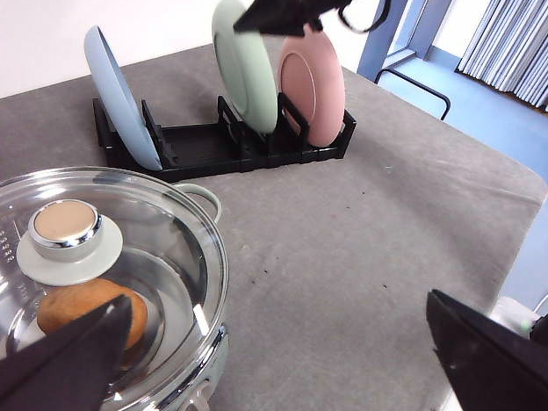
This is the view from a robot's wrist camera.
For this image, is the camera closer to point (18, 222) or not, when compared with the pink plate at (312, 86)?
Yes
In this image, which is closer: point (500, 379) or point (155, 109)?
Point (500, 379)
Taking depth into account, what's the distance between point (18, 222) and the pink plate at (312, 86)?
~43.0 cm
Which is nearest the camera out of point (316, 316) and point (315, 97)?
Point (316, 316)
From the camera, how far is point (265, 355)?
~44.5 cm
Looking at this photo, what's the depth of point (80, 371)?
~9.2 cm
